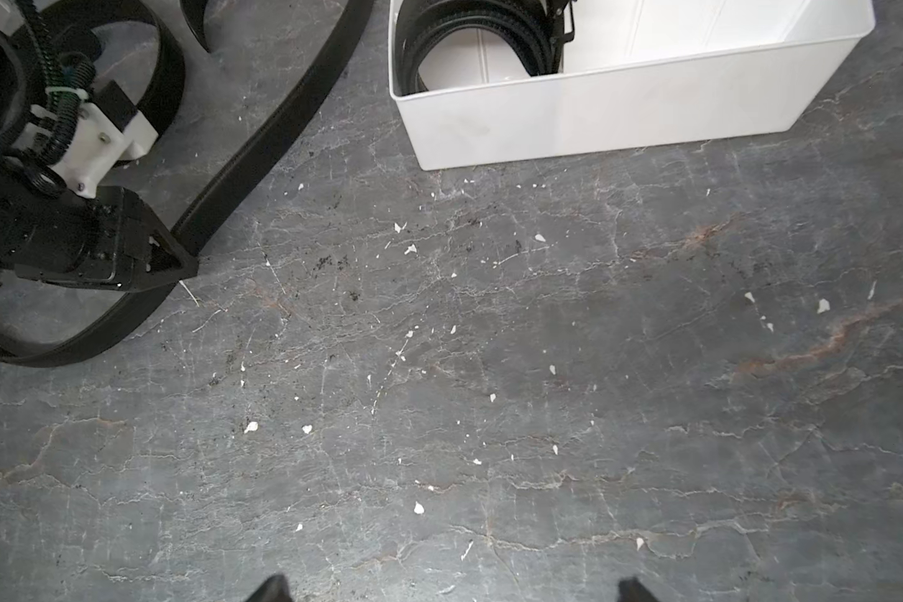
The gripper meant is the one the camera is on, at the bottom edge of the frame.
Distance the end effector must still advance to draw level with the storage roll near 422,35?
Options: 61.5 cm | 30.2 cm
30.2 cm
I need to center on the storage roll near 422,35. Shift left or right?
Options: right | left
left
